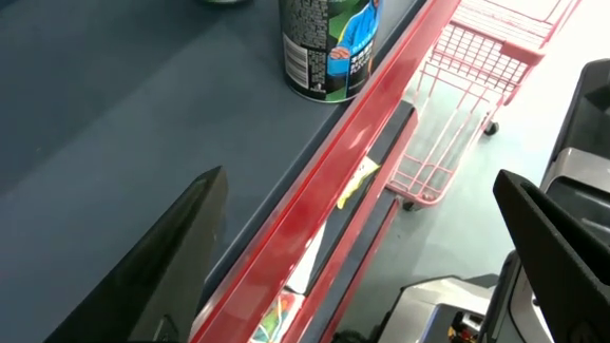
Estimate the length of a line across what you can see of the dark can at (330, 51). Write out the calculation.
True span ≈ 6.2 cm
Endpoints: (284, 51), (374, 51)
Span in pixels = 374 − 284 = 90 px
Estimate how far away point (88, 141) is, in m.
0.235
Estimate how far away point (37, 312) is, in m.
0.181
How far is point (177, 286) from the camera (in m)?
0.090
